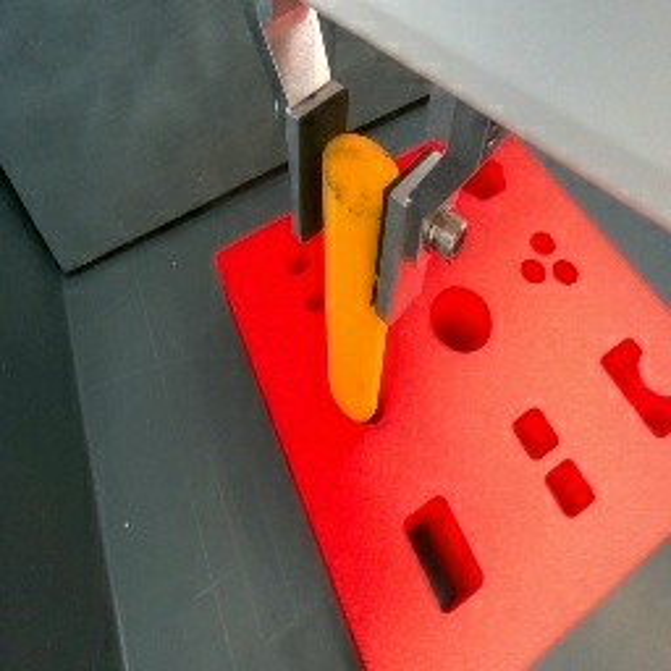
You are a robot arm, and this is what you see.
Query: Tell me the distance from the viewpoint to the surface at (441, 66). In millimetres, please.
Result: 73
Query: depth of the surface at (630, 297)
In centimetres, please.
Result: 24.7
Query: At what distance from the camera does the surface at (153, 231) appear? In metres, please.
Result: 0.342
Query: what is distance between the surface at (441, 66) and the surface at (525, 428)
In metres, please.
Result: 0.193
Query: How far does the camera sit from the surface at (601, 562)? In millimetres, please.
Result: 189
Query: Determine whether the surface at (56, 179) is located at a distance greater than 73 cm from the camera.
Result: No
